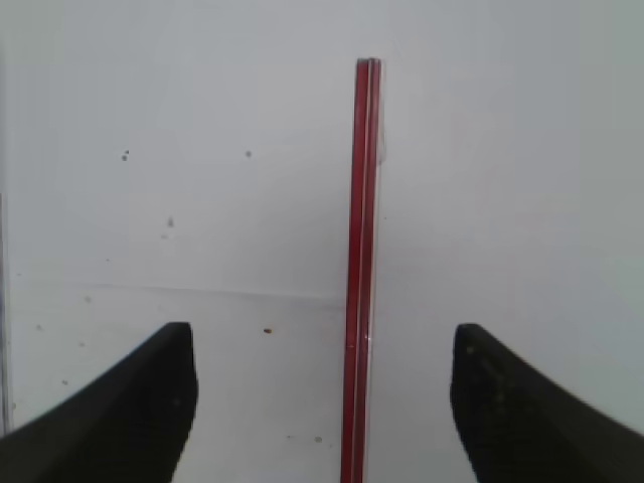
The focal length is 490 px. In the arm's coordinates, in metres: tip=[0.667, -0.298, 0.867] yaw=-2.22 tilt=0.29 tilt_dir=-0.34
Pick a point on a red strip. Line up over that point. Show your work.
Red strip: pixel (364, 262)
Where the gripper would land: (342, 278)
Gap right in the picture ≈ 0.010 m
Gap up in the picture ≈ 0.007 m
Picture right, in the arm's axes = (cos(yaw), sin(yaw)) = (cos(-2.22), sin(-2.22)) = (-0.605, -0.797)
Picture up, in the arm's axes = (-sin(yaw), cos(yaw)) = (0.797, -0.605)
Move = gap right * picture right + gap up * picture up = 0.010 * (-0.605, -0.797) + 0.007 * (0.797, -0.605) = (0.000, -0.012) m
Goal = tip + move = (0.667, -0.298) + (0.000, -0.012) = (0.667, -0.310) m
Length of the move = sqrt(0.000^2 + (-0.012)^2) = 0.012 m
Lined up before the move (within 0.02 m)? 0.012 < 0.02, so yes
